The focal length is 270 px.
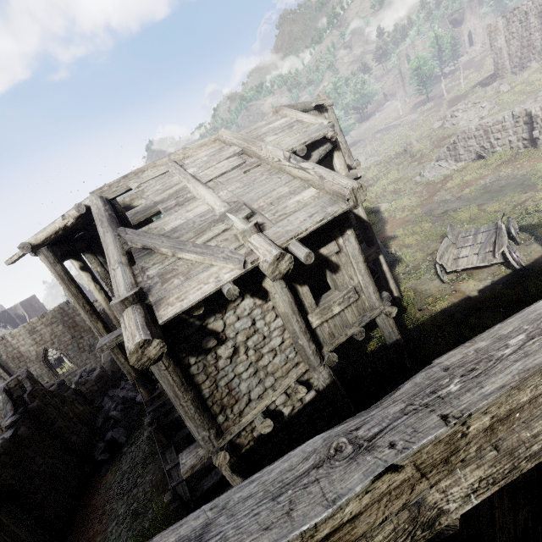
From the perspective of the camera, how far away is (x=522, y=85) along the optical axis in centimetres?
2589

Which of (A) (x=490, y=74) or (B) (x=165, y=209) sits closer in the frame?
(B) (x=165, y=209)

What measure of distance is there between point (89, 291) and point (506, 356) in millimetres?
80758

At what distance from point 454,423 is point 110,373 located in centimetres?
2405

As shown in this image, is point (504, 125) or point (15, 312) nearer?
point (504, 125)

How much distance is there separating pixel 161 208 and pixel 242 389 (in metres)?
4.87

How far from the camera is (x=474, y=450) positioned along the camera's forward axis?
5.28 ft

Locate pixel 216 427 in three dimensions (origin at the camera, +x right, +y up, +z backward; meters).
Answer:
(-1.08, -3.10, -5.38)

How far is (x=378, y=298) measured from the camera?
6797 millimetres

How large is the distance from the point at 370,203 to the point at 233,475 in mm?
24678

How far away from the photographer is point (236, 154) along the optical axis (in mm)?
8117

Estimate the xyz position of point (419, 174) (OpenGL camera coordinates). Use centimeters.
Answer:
(1306, 845, -2381)

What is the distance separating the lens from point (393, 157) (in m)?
31.3

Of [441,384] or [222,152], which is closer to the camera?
[441,384]

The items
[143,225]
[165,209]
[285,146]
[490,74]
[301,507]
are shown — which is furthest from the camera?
[490,74]

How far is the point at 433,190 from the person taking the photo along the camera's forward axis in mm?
19859

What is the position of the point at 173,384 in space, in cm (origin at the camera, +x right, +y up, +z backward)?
(-178, -206, -493)

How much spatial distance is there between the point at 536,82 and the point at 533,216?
961 inches

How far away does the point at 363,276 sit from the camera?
6578mm

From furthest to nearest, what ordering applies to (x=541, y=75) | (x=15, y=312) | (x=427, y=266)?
(x=15, y=312) → (x=541, y=75) → (x=427, y=266)

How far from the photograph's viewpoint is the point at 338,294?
253 inches

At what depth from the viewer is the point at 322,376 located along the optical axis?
614 cm

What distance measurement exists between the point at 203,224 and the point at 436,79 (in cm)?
9022
